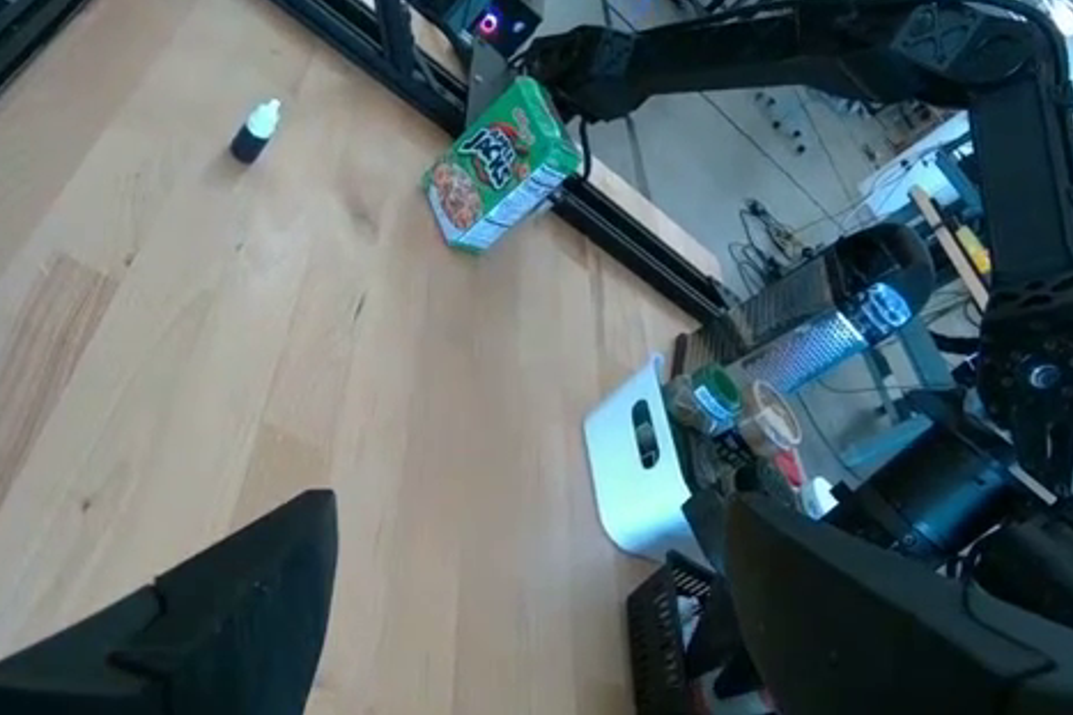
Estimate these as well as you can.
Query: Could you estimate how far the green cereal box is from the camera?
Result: Roughly 22.8 in
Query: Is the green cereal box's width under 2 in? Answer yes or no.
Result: No
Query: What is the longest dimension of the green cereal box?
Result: Roughly 5.0 in
